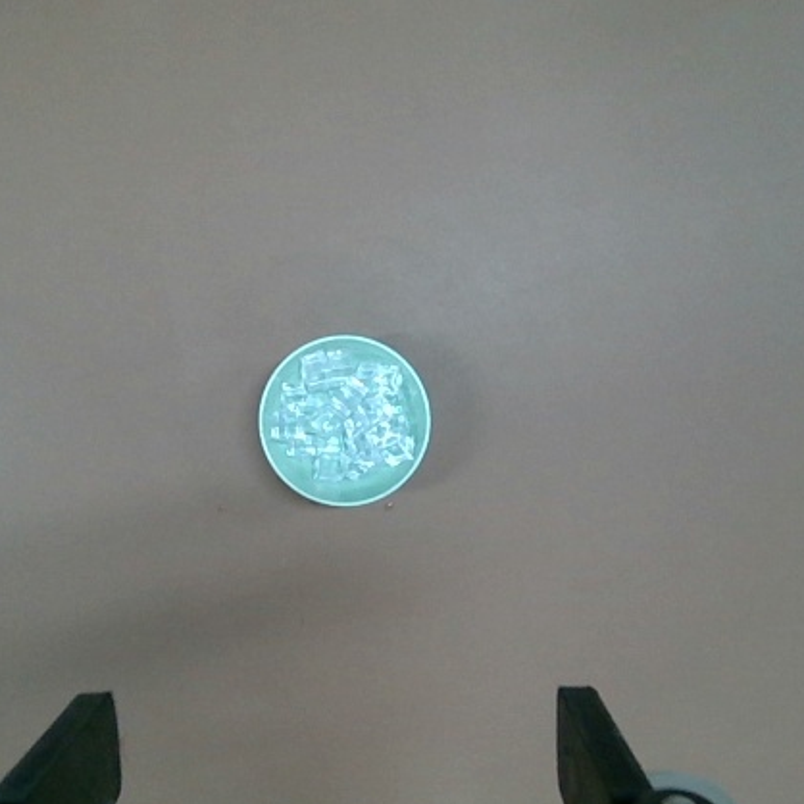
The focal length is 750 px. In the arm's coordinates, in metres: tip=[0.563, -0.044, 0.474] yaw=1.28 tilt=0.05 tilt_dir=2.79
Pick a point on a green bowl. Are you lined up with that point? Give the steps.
Green bowl: pixel (372, 487)
Spot straight below the gripper: (367, 468)
Offset right in the image ≈ 0.004 m
Offset up in the image ≈ -0.016 m
Image right, in the arm's axes = (cos(yaw), sin(yaw)) = (cos(1.28), sin(1.28)) = (0.287, 0.958)
Image up, in the arm's axes = (-sin(yaw), cos(yaw)) = (-0.958, 0.287)
Move = offset right · image right + offset up · image up = 0.004 · (0.287, 0.958) + (-0.016) · (-0.958, 0.287) = (0.016, -0.001) m
Goal = tip + move = (0.563, -0.044) + (0.016, -0.001) = (0.579, -0.045) m
Length of the move = √(0.016² + (-0.001)²) = 0.016 m
Lined up (within 0.02 m)? 0.016 < 0.02, so yes
